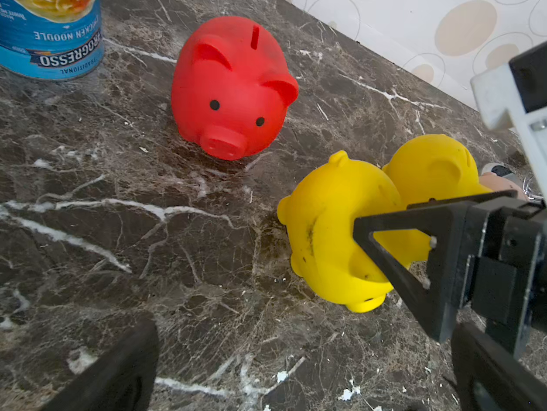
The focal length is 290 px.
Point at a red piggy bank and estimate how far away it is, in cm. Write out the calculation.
Pixel: (234, 85)
Opposite edges: (201, 147), (262, 27)
Span in the image = √((262 − 201)² + (147 − 27)²) = 135 px
True span ≈ 10.6 cm
Distance = focal length × true span / span in the image = 290 × 10.6 / 135 = 22.8 cm
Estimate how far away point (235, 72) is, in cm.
21.7
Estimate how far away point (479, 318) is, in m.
0.373
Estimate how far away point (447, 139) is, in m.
0.342
